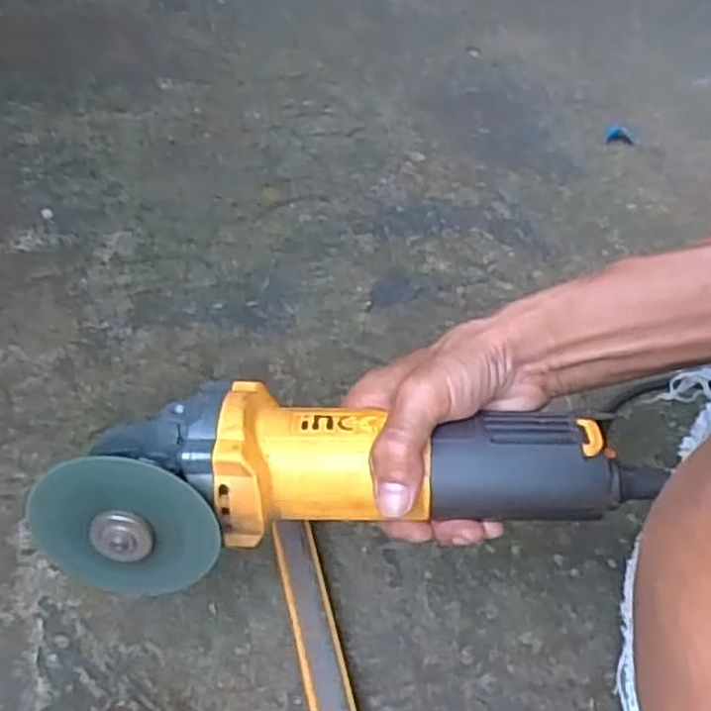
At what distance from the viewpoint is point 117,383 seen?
1.964ft

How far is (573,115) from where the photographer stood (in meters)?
0.871

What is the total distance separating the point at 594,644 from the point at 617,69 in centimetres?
72.6

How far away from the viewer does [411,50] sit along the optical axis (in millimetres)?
946

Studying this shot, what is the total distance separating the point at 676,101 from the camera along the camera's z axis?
2.936ft

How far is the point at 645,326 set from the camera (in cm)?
38.1

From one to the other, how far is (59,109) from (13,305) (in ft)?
0.971

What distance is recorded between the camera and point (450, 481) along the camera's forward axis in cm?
37.4

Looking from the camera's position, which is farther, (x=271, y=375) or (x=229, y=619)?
(x=271, y=375)

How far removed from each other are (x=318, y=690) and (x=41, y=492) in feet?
0.698

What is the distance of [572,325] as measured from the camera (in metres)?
0.389

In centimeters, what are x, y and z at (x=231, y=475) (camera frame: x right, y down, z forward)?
(-5.9, 5.8, 36.3)

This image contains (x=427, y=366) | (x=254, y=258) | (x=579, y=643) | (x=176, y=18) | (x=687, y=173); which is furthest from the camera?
(x=176, y=18)

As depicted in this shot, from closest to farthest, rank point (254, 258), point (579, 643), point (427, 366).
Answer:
1. point (427, 366)
2. point (579, 643)
3. point (254, 258)

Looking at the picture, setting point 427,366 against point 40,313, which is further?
point 40,313

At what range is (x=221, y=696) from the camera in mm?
454

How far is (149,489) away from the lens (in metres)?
0.346

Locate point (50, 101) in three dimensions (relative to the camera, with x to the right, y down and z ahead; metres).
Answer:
(-0.339, -0.283, 0.843)

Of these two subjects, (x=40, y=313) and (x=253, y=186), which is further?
(x=253, y=186)

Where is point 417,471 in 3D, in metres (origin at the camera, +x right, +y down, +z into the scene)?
(0.029, 0.055, 0.355)

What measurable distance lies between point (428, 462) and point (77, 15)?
85.4 cm

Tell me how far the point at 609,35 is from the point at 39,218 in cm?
76.5

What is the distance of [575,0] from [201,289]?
2.428ft
